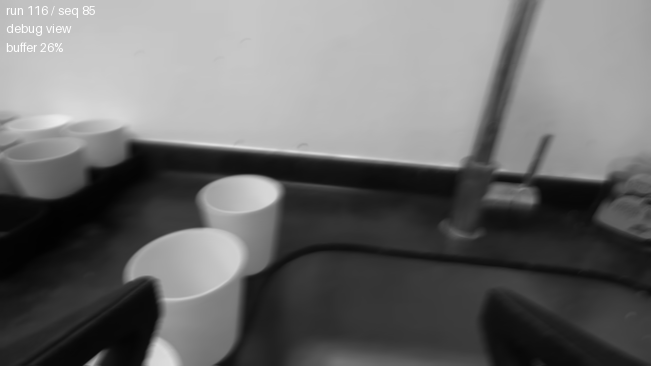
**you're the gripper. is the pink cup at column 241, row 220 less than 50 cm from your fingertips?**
yes

